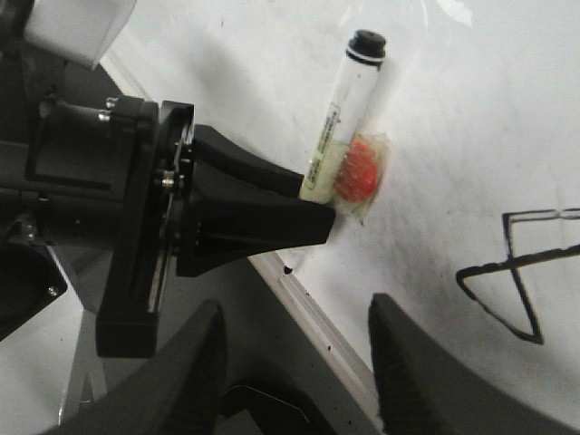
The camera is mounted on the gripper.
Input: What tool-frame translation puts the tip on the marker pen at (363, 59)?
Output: 0.029 metres right, 0.064 metres up, 0.088 metres forward.
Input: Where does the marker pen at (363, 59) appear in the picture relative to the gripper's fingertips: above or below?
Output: Above.
